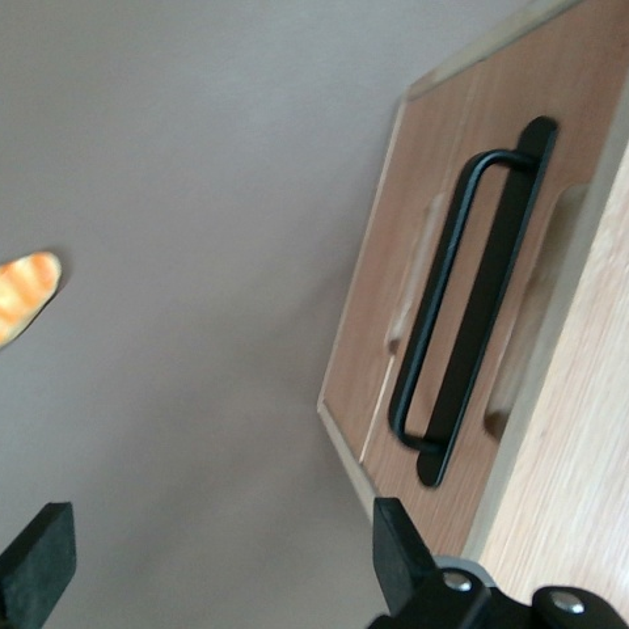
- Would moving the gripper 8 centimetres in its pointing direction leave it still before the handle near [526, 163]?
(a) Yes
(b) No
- a
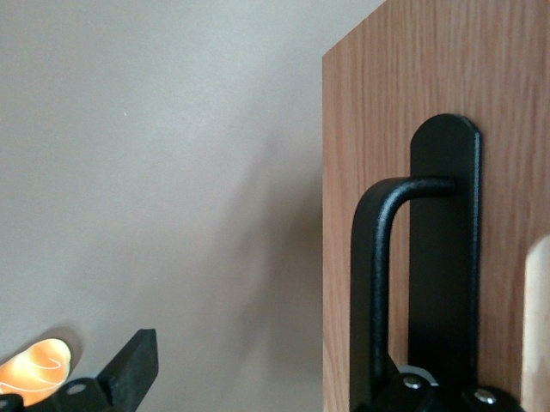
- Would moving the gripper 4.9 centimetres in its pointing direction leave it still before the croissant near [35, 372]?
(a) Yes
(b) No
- a
